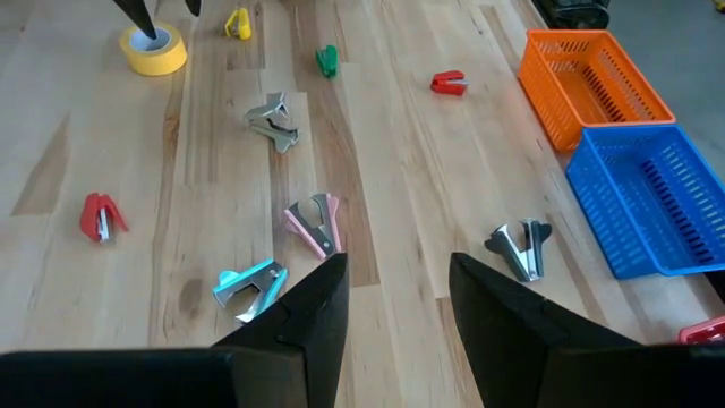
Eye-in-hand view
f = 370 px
How far back from the lens is the yellow tape roll seen at <156, 56>?
=> 38.8cm
Work out how far left or right the yellow tape roll seen at <156, 56> is from the claw.
=> left: 23.9cm
Can you confirm the jaws are lined up with the pink staple remover seen at <321, 237> to within 4.6cm? Answer yes or no.
=> no
how far forward along the gripper's axis is the pink staple remover seen at <321, 237> relative to the finger tips
=> 19.1cm
